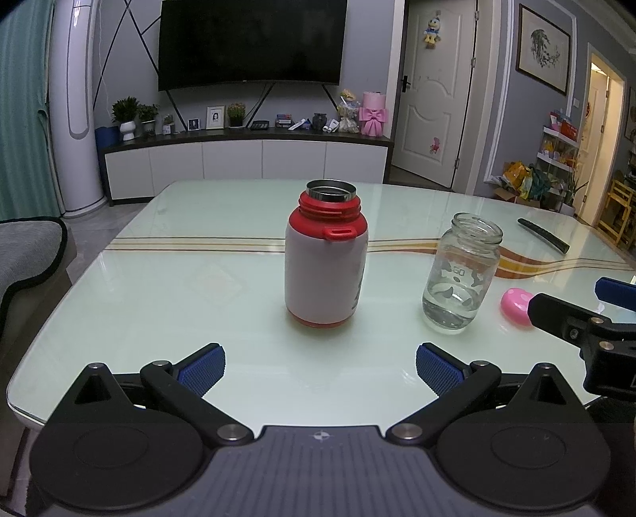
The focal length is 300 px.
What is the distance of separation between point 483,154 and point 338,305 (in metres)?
2.23

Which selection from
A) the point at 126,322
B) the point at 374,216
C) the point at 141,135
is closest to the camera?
the point at 126,322

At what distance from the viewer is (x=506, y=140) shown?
1.78m

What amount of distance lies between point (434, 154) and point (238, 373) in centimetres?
254.5

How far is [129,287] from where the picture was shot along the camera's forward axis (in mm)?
317

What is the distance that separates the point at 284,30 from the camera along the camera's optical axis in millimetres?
1282

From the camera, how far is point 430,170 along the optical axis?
236.3 centimetres

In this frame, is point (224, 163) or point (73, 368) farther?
point (224, 163)

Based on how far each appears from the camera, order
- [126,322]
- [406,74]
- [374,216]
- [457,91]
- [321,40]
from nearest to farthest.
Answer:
[126,322] → [374,216] → [321,40] → [457,91] → [406,74]

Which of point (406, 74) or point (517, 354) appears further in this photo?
point (406, 74)

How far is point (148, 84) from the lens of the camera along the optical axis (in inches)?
56.30

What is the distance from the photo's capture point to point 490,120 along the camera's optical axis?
1719 mm

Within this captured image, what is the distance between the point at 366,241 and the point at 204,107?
6.174 ft

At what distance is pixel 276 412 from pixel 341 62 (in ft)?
6.03

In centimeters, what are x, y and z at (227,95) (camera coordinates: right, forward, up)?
(-58.5, 157.3, 113.3)

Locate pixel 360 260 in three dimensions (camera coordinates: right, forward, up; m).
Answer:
(0.035, 0.254, 0.012)

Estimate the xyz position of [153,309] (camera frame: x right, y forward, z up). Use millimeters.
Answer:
(-184, 292, -39)

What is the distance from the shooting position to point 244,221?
1.573 ft

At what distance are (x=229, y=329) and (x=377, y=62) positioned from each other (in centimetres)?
190.7

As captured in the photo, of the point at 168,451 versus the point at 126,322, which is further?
the point at 126,322

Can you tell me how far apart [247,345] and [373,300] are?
0.15 m

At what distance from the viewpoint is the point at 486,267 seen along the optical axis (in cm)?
24.8

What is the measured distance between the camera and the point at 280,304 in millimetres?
320
